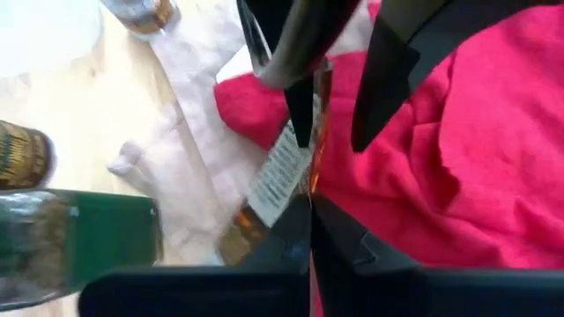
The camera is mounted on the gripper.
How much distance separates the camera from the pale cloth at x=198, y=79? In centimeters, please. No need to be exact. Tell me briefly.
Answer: Maybe 19 centimetres.
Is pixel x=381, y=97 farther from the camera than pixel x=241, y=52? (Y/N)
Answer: N
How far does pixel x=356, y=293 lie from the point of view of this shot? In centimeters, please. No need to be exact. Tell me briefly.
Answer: Roughly 6 centimetres from the viewpoint.
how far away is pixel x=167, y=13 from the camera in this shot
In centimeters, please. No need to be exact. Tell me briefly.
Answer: Pixel x=167, y=13 sits about 21 centimetres away.
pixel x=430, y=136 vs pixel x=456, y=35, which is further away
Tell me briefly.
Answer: Pixel x=430, y=136 sits farther back.
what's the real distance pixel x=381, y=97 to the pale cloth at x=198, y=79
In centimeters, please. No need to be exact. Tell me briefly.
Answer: Around 14 centimetres, point to point.
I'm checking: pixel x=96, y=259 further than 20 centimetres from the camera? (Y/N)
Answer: N
